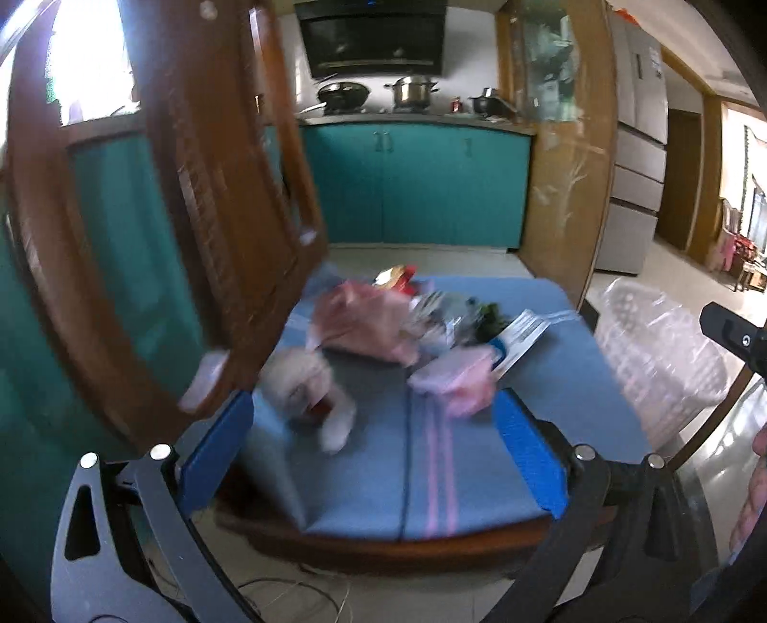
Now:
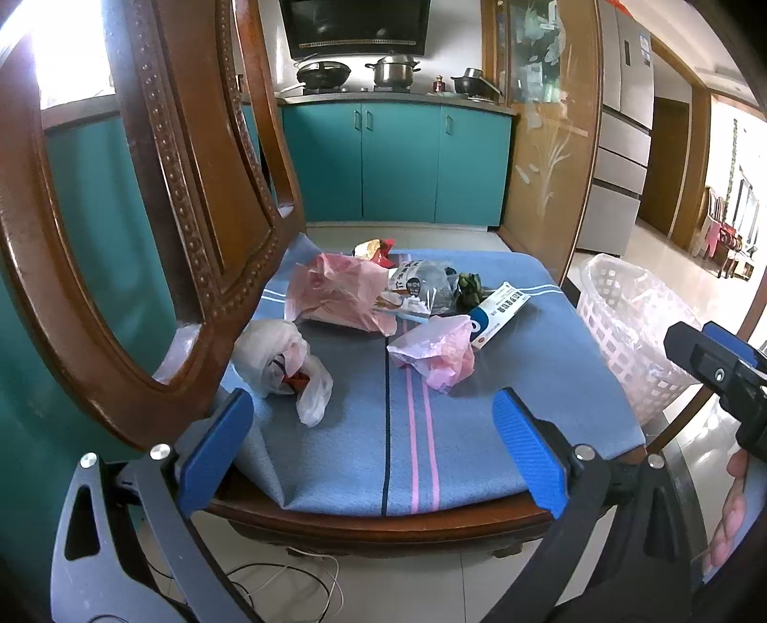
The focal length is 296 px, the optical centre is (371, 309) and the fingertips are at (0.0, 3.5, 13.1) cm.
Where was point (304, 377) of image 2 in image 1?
[326, 407]
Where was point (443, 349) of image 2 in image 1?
[464, 379]
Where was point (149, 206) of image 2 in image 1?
[176, 227]
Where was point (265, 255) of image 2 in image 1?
[289, 283]
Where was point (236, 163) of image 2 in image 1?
[258, 187]
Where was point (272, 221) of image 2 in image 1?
[296, 248]
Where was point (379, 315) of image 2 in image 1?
[401, 344]
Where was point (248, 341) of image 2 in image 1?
[273, 370]
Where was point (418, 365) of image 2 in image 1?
[439, 395]
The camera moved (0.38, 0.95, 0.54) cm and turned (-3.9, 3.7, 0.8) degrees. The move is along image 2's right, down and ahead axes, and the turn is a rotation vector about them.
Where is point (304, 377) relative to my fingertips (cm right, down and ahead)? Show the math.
Same point in image 1: (326, 407)
Lens distortion: small
Corrected for the turn = (326, 407) rotated by (3.9, -3.7, -0.8) degrees = (309, 387)
Parallax in y = 387 - 377 = 10 px
Pixels from centre = 387 - 309 = 78 px
Depth = (focal length * move down - pixels from centre * move ahead) / parallax = (296 * 0.95 - 78 * 0.54) / 10 = (281.2 - 42.12) / 10 = 239.08 / 10 = 23.9 cm
Right of the camera ~ -5.6 cm
Down from the camera ~ 5.8 cm
Offset = (right, down, depth) - fingertips = (-5.6, 5.8, 23.9) - (0.0, 3.5, 13.1) = (-5.6, 2.3, 10.8) cm
Between the fingers? no
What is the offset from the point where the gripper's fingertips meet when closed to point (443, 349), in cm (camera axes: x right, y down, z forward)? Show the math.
Same point in image 1: (464, 379)
Lens distortion: small
Corrected for the turn = (464, 379) rotated by (3.9, -3.7, -0.8) degrees = (443, 356)
Parallax in y = 356 - 349 = 7 px, too small to triangulate
Depth ~ 21.6 cm
Right of the camera ~ 5.4 cm
Down from the camera ~ 3.0 cm
Offset = (right, down, depth) - fingertips = (5.4, 3.0, 21.6) - (0.0, 3.5, 13.1) = (5.4, -0.5, 8.5) cm
Between the fingers? no
